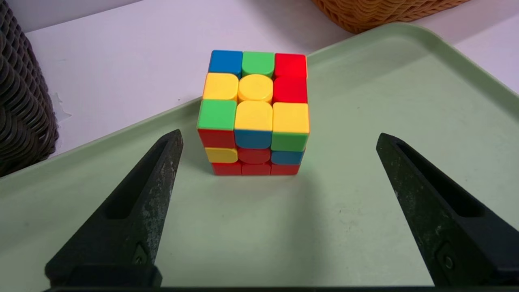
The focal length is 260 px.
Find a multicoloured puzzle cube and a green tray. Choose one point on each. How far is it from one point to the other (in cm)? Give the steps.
Multicoloured puzzle cube: pixel (253, 114), depth ≈ 13.2 cm
Green tray: pixel (364, 202), depth ≈ 16.6 cm
Difference across the image ≈ 8.7 cm
Depth difference = 16.6 − 13.2 = 3.4 cm
Straight-line distance = √(difference across the image² + depth difference²) = √(8.7² + 3.4²) = 9.3 cm
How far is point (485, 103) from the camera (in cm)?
20.9
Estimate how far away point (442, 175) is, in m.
0.090
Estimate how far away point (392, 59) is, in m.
0.233
